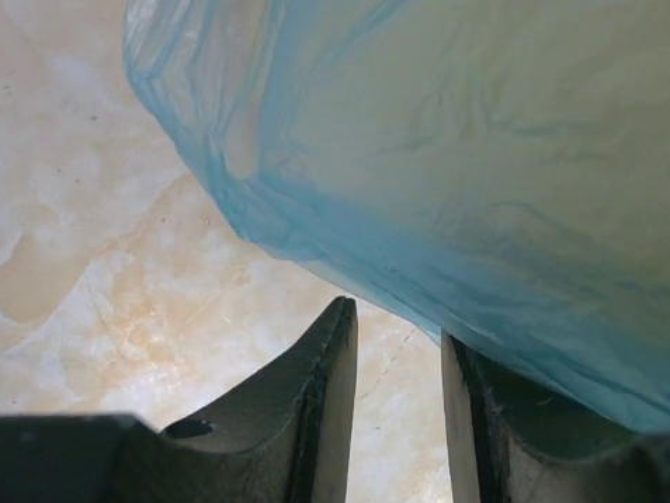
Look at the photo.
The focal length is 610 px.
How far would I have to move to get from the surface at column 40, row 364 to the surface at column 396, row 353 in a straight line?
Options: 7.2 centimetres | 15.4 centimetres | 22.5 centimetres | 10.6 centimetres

15.4 centimetres

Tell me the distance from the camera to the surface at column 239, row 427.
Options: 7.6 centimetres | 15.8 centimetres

7.6 centimetres

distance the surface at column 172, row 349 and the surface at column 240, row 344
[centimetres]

2.9 centimetres

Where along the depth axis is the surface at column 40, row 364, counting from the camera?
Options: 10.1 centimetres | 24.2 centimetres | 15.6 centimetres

24.2 centimetres

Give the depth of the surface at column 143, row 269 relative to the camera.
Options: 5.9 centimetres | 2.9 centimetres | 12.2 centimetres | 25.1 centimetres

25.1 centimetres

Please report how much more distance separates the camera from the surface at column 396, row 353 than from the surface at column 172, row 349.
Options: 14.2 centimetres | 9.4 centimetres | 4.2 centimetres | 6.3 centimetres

4.2 centimetres

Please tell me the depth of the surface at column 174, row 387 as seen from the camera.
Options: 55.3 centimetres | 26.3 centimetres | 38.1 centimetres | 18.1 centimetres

26.3 centimetres

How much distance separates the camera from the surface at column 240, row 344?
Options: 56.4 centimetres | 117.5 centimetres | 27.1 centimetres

27.1 centimetres

